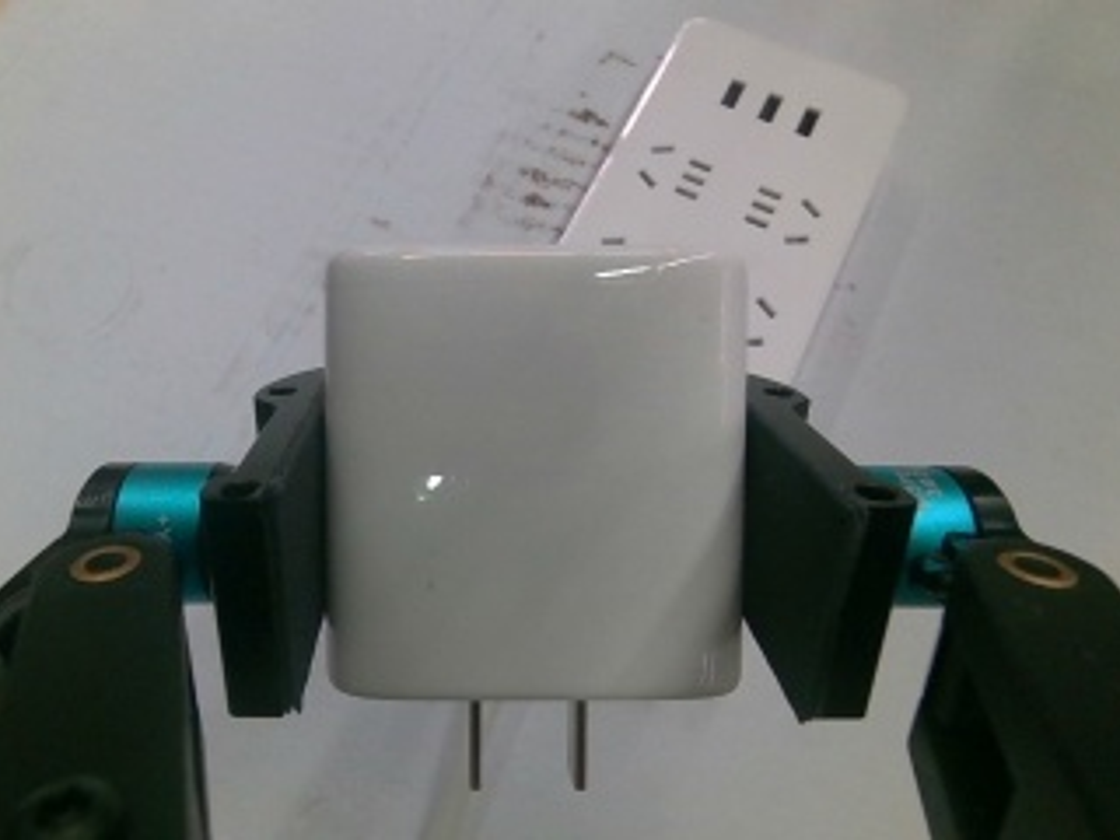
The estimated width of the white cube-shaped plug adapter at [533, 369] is 1.8 inches.
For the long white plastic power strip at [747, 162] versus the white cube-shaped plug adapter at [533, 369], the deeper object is the long white plastic power strip.
